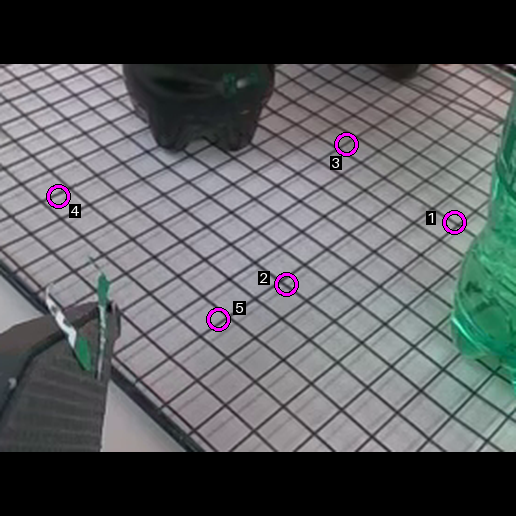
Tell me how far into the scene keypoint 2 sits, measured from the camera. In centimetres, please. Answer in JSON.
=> {"estimate_cm": 26.2}
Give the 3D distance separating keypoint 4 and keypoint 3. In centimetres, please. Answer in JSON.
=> {"estimate_cm": 12.3}
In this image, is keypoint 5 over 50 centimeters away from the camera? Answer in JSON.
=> {"estimate": false}
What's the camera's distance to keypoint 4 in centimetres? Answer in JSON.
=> {"estimate_cm": 28.5}
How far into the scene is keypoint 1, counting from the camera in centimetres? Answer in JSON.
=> {"estimate_cm": 29.1}
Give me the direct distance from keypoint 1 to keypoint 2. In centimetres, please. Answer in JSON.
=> {"estimate_cm": 7.8}
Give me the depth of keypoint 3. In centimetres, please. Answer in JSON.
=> {"estimate_cm": 32.2}
